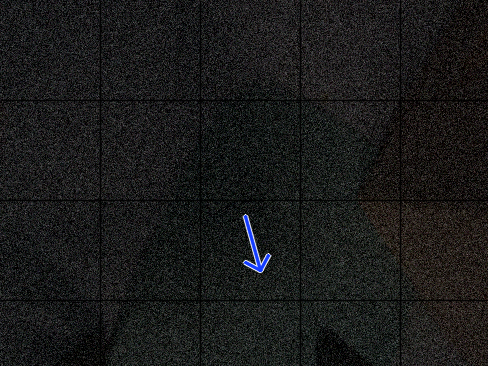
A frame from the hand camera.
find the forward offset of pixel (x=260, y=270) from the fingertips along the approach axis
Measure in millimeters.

25 mm

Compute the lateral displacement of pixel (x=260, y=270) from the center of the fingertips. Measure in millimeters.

25 mm to the right

